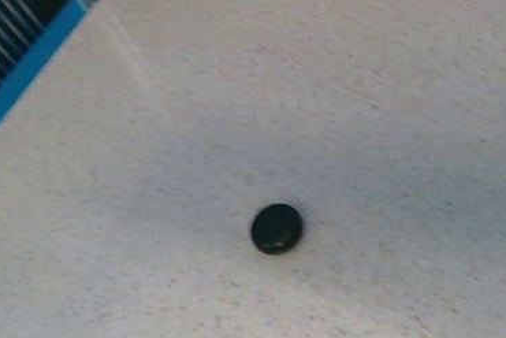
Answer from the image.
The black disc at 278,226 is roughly 1.8 in across.
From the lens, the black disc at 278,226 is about 18.7 in away.
